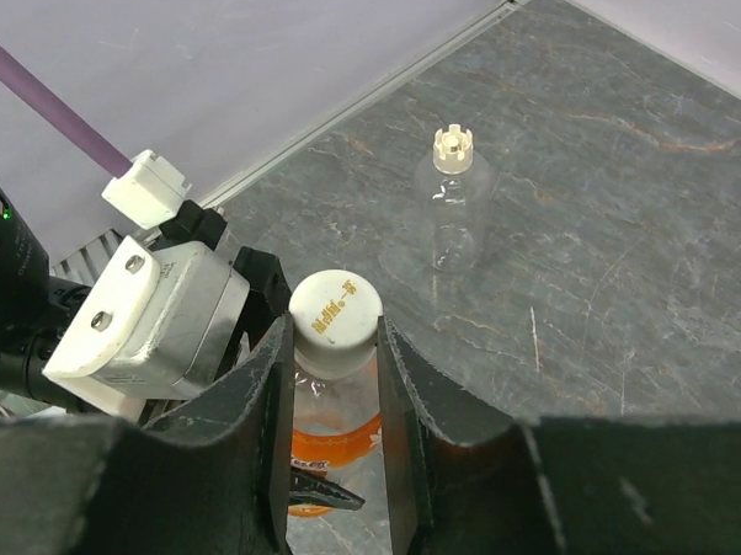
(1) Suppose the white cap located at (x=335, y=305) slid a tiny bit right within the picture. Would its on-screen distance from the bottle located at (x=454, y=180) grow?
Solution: no
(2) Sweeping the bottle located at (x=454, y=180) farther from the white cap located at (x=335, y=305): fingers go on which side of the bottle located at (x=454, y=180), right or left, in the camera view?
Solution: left
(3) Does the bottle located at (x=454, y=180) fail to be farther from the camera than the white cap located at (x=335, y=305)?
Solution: no
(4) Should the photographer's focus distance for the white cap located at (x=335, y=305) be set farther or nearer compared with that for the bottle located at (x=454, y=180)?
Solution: nearer
